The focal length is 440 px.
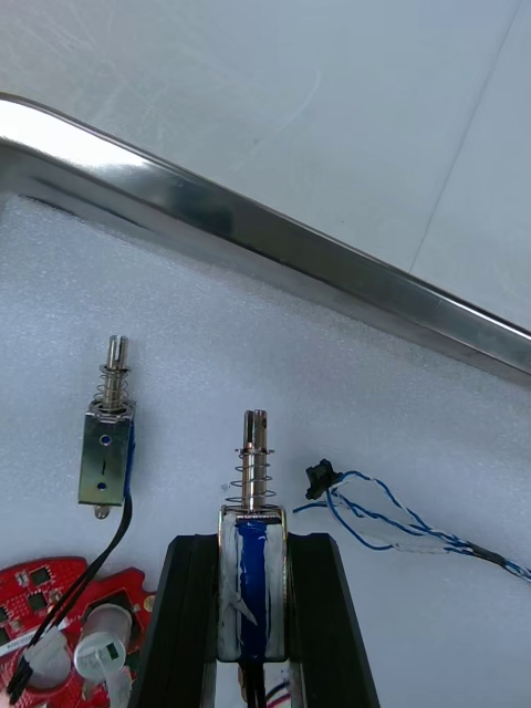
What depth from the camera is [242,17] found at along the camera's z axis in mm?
131

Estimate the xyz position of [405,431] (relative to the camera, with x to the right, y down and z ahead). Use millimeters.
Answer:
(58, 34, 167)

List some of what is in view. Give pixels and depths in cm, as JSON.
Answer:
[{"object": "red circuit board", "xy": [50, 631], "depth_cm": 14.9}, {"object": "metal tray", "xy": [278, 238], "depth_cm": 11.7}]

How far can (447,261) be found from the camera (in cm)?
15.9

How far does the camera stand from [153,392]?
0.480ft

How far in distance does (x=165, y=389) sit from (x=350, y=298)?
68 millimetres

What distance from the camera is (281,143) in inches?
5.53

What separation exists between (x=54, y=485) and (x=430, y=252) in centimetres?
15.5

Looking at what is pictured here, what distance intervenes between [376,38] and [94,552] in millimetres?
199

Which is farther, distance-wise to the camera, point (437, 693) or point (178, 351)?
point (437, 693)

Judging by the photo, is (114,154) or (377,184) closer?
(114,154)

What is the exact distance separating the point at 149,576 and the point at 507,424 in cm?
15.1

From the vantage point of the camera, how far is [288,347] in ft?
0.499

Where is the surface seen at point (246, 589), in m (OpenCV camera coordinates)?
(-0.002, 0.052, 0.090)

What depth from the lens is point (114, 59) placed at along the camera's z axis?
127 mm

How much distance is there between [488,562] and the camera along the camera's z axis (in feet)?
0.609

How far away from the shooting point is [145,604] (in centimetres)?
15.4
